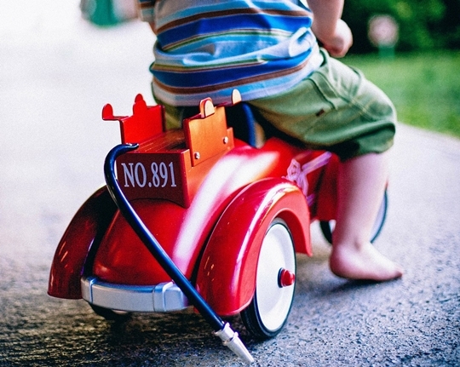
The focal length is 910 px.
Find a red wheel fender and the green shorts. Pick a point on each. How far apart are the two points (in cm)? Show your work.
Red wheel fender: at (247, 239), depth ~ 122.5 cm
Green shorts: at (329, 111), depth ~ 139.7 cm
Offset across the image ~ 22.5 cm
Depth offset = 139.7 - 122.5 = 17.2 cm
Total distance = sqrt(offset across the image**2 + depth offset**2) = sqrt(22.5**2 + 17.2**2) = 28.3 cm
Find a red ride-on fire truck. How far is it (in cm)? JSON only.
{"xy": [199, 220], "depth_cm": 125.1}
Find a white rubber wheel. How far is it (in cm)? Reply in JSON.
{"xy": [273, 283], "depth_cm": 131.9}
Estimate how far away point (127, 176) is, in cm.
126.0
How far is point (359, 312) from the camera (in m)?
1.385
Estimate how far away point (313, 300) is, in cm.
144.2
